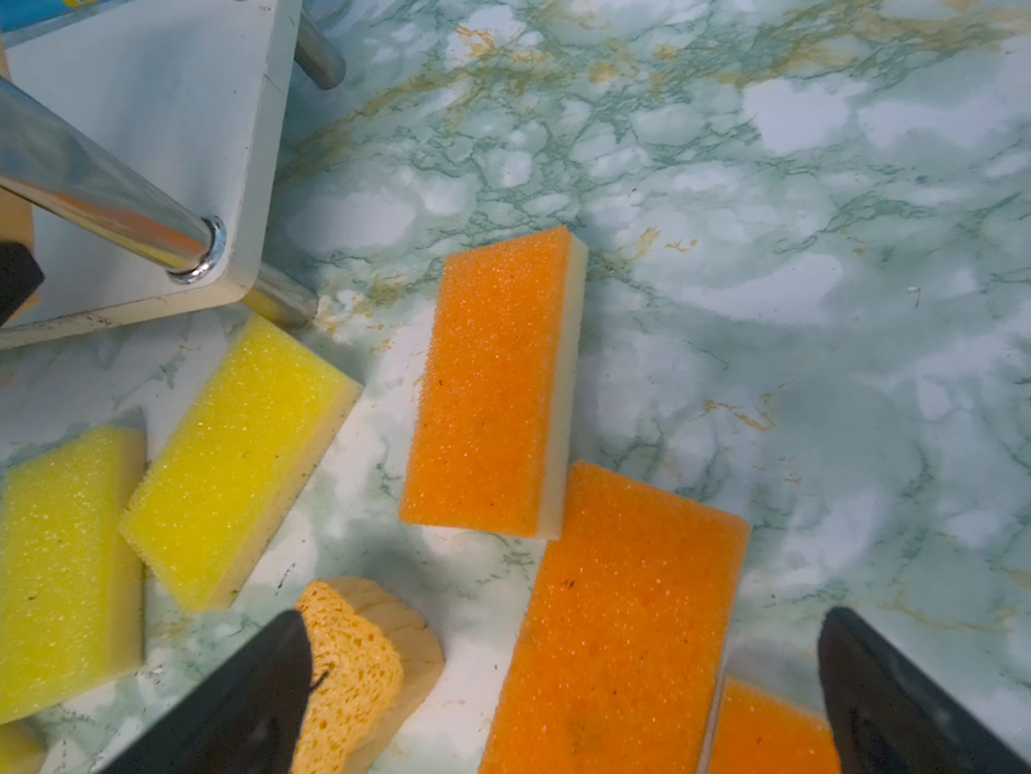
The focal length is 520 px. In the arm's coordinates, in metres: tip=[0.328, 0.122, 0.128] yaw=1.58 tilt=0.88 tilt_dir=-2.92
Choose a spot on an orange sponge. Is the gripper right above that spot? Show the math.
Orange sponge: pixel (622, 613)
Where the gripper would land: (626, 600)
Gap right in the picture: about -0.002 m
Gap up in the picture: about -0.004 m
Picture right, in the arm's axes = (cos(yaw), sin(yaw)) = (cos(1.58), sin(1.58)) = (-0.009, 1.000)
Picture up, in the arm's axes = (-sin(yaw), cos(yaw)) = (-1.000, -0.009)
Move = gap right * picture right + gap up * picture up = -0.002 * (-0.009, 1.000) + (-0.004) * (-1.000, -0.009) = (0.004, -0.002) m
Goal = tip + move = (0.328, 0.122) + (0.004, -0.002) = (0.332, 0.120) m
Length of the move = sqrt(0.004^2 + (-0.002)^2) = 0.004 m
Lined up (within 0.02 m)? 0.004 < 0.02, so yes
